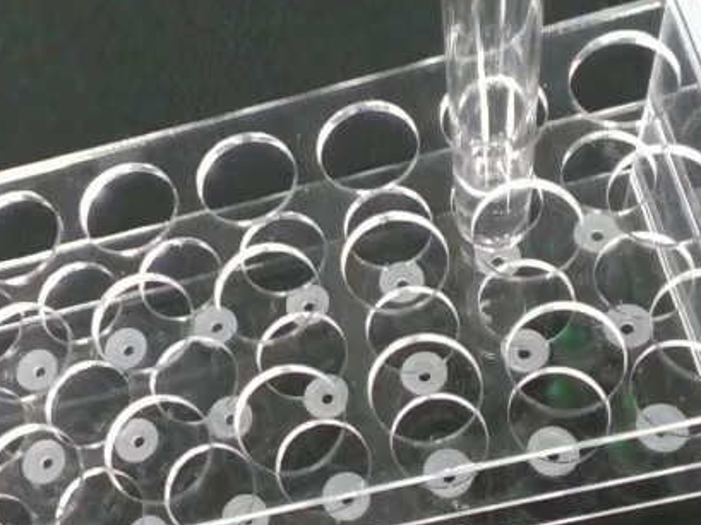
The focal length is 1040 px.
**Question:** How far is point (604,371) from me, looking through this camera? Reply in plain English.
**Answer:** 24.1 cm from the camera.

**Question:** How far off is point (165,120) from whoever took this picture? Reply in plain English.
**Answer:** Roughly 29.2 cm.

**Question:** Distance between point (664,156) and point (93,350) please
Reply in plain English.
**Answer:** roughly 14.2 cm

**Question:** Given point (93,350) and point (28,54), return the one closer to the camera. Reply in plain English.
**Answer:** The nearer one is point (93,350).

